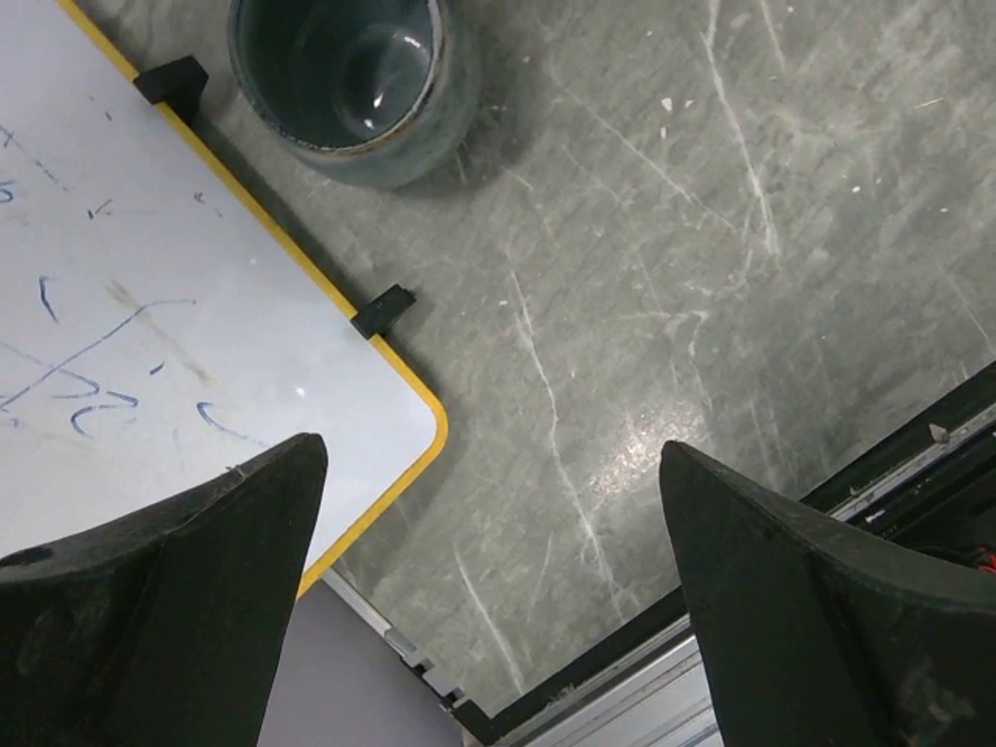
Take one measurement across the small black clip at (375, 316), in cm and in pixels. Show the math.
Real size ≈ 3.1 cm
Edge pixels: (360, 332), (403, 289)
Size in the image = √((403 − 360)² + (332 − 289)²) = 61 px
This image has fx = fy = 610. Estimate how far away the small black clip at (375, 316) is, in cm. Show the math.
Distance = focal length × real size ÷ size in the image = 610 × 3.1 ÷ 61 = 31.0 cm
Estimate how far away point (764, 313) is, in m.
0.315
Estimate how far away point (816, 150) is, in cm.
29.5
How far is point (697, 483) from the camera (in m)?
0.127
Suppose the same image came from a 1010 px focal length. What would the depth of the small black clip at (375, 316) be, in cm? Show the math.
Distance = focal length × real size ÷ size in the image = 1010 × 3.1 ÷ 61 = 51.3 cm
